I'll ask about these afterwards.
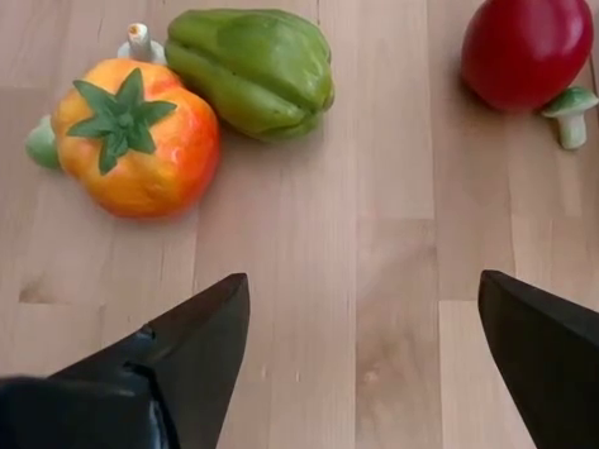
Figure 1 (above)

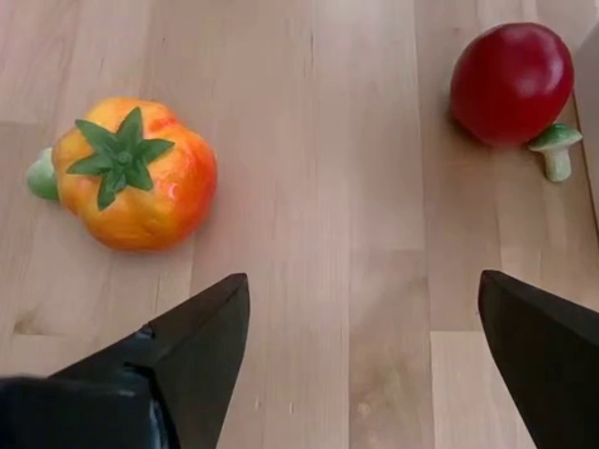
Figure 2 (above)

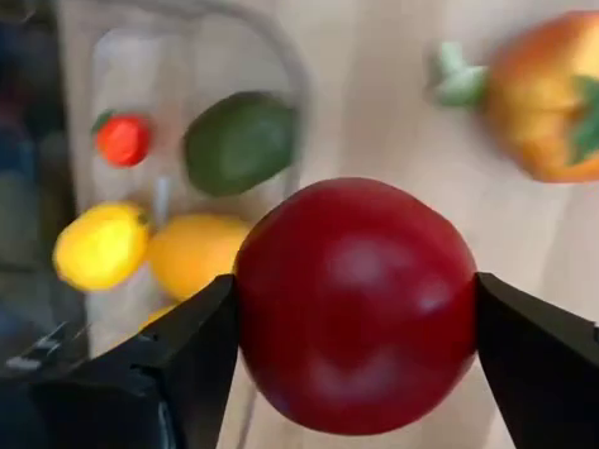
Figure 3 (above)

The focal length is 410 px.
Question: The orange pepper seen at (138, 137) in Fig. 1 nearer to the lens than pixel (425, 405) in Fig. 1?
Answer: Yes.

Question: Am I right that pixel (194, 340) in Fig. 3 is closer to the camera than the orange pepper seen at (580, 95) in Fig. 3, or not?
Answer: Yes.

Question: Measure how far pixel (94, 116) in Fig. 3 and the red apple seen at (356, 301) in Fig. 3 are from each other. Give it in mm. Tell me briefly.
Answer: ~263 mm

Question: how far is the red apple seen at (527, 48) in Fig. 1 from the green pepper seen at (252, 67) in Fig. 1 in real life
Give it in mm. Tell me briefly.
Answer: 146 mm

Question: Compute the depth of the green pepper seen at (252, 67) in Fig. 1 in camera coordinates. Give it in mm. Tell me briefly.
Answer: The camera is 209 mm from the green pepper seen at (252, 67) in Fig. 1.

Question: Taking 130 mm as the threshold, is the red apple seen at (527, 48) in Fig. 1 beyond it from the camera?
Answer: Yes.

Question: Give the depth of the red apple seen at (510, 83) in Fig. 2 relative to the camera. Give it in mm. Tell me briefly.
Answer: About 226 mm.

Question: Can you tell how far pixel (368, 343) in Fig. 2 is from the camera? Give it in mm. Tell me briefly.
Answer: It's roughly 237 mm from the lens.

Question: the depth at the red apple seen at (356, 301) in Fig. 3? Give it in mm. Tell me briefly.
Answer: Close to 85 mm.

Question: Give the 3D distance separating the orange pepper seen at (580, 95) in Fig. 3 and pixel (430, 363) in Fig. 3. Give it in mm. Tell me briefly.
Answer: 147 mm or so.

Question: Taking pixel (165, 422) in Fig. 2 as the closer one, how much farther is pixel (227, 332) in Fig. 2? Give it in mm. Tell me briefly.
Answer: Around 25 mm, I think.

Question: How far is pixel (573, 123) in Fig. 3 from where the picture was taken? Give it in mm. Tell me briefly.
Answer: It's 174 mm away.

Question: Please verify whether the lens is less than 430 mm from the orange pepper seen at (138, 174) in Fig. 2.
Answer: Yes.

